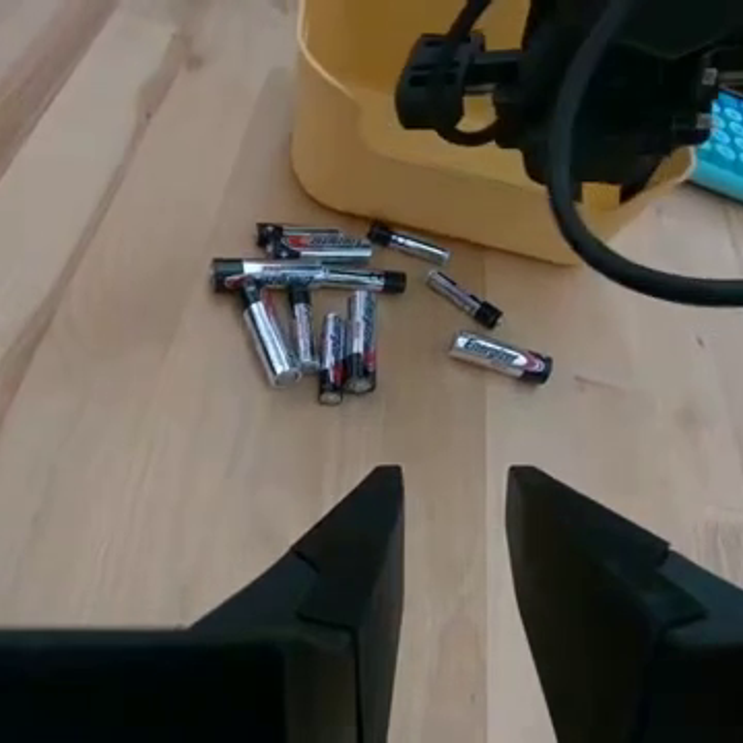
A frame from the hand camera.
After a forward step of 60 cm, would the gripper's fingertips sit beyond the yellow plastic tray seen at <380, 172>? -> Yes.
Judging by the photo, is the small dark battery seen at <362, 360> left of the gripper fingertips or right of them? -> left
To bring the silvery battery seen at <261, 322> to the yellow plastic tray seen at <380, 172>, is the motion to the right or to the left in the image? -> right
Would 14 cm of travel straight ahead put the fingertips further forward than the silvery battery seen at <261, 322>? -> No.
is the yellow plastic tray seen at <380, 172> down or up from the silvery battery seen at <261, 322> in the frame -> up
